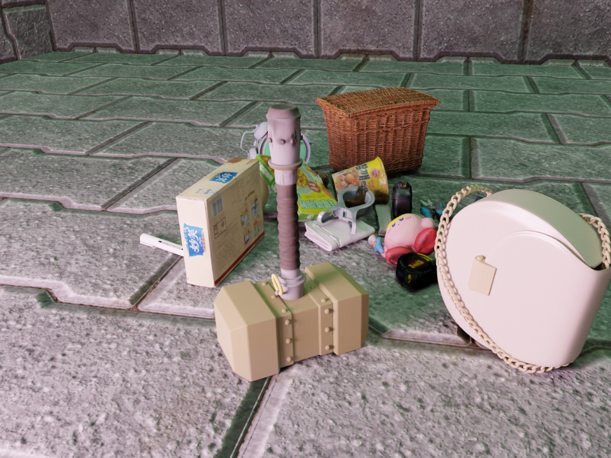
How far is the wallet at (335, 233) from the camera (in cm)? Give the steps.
Endpoints: (305, 236), (374, 229)
True span ~ 13.0 cm
Apparent span = sqrt((374 - 305)**2 + (236 - 229)**2) = 69 px
Focal length ~ 580 px
Depth = focal length * true span / apparent span = 580 * 13.0 / 69 = 109.3 cm
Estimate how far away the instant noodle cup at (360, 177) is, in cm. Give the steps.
Endpoints: (332, 180), (387, 180)
True span ~ 11.5 cm
Apparent span = 387 - 332 = 55 px
Depth = focal length * true span / apparent span = 580 * 11.5 / 55 = 121.3 cm
